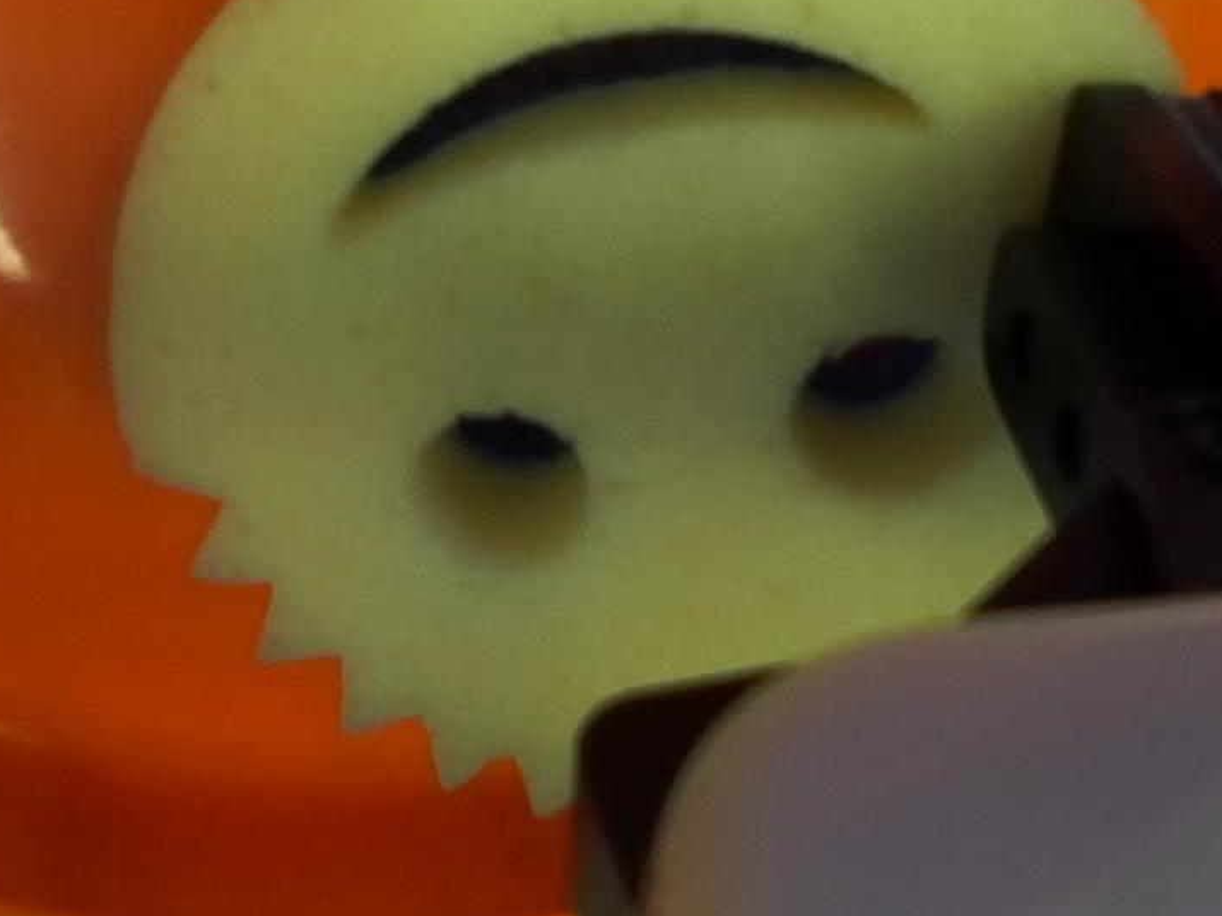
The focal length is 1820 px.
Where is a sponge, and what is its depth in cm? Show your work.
Position in the image: (611, 260)
Edges: (171, 481), (1146, 16)
Size in pixels = √((1146 - 171)² + (481 - 16)²) = 1080 px
Actual size ≈ 9.7 cm
Distance from the camera = focal length · actual size / size in pixels = 1820 · 9.7 / 1080 = 16.3 cm
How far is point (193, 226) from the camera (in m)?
0.164
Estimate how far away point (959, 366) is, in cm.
17.2
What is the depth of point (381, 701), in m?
0.186
